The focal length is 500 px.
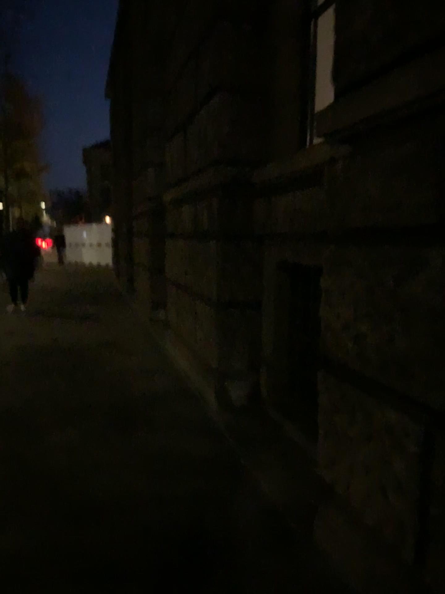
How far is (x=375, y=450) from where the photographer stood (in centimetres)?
166

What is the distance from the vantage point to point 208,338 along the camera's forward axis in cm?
412

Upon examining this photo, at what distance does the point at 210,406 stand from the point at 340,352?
6.91 ft

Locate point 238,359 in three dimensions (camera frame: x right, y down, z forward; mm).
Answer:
(128, 517, 3719)

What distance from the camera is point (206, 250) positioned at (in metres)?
4.05

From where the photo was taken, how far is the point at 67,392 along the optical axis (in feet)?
13.6

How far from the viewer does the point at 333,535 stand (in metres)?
1.95

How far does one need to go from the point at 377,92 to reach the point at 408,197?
0.36 meters

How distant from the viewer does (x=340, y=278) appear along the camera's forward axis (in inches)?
74.0

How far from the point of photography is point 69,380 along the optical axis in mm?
4480

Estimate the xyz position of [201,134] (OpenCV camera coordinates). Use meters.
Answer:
(-0.16, -1.25, 3.98)

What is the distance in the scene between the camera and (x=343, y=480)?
1.89m

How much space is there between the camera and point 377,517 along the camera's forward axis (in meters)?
1.67

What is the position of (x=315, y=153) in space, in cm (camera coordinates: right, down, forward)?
(49, -72, 261)
